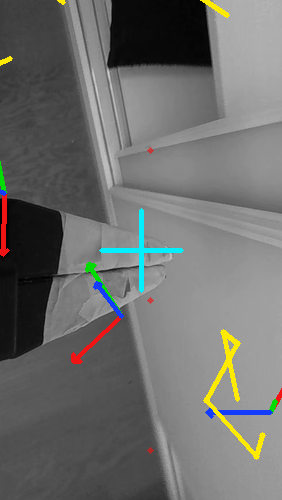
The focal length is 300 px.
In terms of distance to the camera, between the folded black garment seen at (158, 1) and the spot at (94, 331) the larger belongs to the spot at (94, 331).
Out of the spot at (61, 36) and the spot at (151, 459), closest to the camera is the spot at (61, 36).
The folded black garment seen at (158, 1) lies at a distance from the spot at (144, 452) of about 1625 millimetres.
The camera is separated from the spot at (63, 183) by 876 millimetres.
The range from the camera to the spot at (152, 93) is 817 millimetres.
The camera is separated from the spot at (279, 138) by 255 millimetres.
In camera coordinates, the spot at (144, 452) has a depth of 1324 millimetres.
